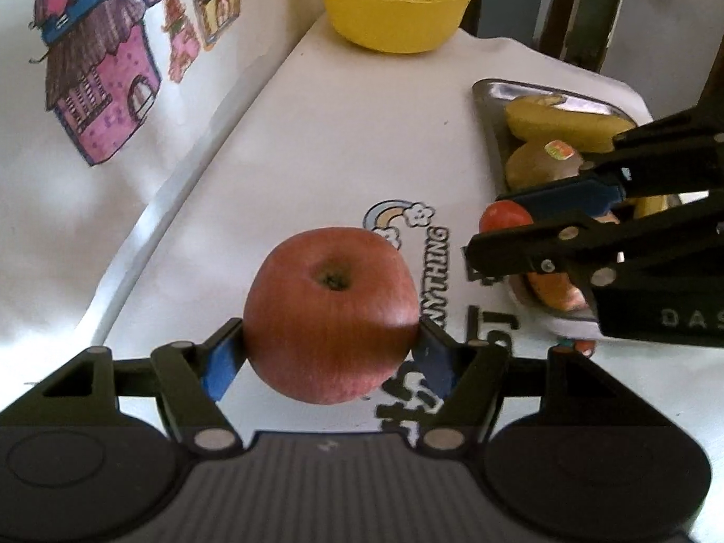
Is the red apple near x=330, y=309's width bigger than 10 centimeters? Return a boolean.
False
What is the depth value of the banana near x=532, y=117?
26.8 centimeters.
distance from camera to the cherry tomato near x=505, y=214?
14.3 centimeters.
